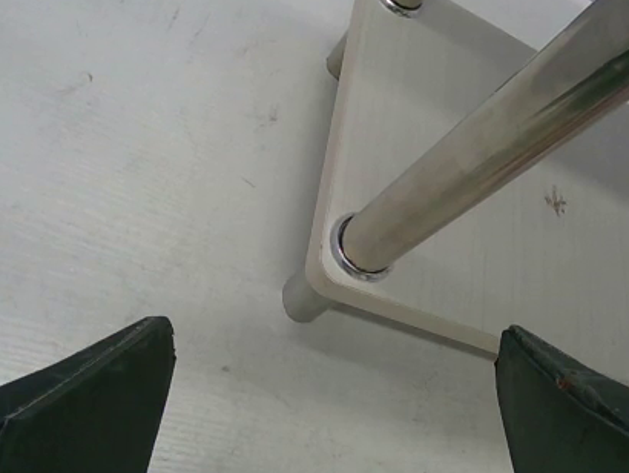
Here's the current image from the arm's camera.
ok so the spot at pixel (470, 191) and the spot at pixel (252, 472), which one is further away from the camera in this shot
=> The spot at pixel (252, 472)
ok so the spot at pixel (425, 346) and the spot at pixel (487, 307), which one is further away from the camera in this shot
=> The spot at pixel (425, 346)
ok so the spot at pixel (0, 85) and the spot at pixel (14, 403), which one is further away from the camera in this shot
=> The spot at pixel (0, 85)
